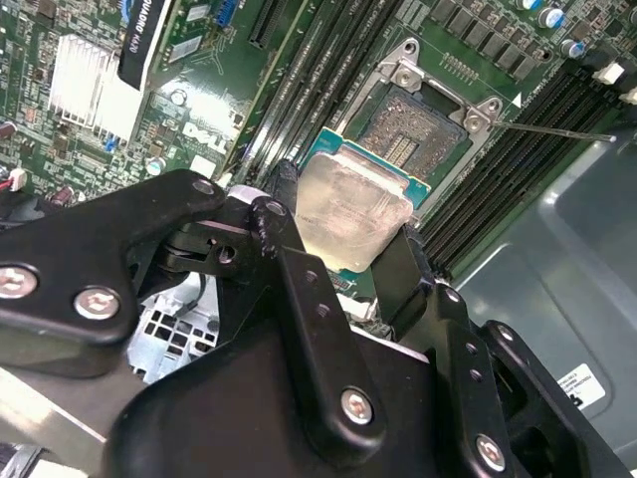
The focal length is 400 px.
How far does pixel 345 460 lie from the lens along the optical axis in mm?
58

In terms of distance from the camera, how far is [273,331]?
76 millimetres

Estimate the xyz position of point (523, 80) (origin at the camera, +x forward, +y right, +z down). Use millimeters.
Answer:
(203, 107, -81)

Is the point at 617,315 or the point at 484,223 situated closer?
the point at 617,315

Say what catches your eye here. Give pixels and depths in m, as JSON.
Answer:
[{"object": "cpu", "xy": [350, 213], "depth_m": 0.144}, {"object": "thin metal lever", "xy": [557, 130], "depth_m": 0.215}]

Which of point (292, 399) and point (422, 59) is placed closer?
point (292, 399)

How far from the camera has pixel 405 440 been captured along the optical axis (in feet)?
0.226

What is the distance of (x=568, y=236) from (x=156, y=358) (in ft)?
0.903

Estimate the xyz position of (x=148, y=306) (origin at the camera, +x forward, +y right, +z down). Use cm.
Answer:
(31.1, -13.2, 5.5)

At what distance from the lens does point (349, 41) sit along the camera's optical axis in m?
0.194

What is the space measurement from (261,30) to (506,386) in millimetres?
177

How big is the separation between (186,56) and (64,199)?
0.142 meters

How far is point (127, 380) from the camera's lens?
61mm

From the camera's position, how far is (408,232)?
0.147 meters

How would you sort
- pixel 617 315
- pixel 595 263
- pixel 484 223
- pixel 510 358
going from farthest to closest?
pixel 484 223 → pixel 595 263 → pixel 617 315 → pixel 510 358

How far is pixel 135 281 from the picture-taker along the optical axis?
88 millimetres

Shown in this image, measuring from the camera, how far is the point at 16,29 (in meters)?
0.197

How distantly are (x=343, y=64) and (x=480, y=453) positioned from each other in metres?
0.185
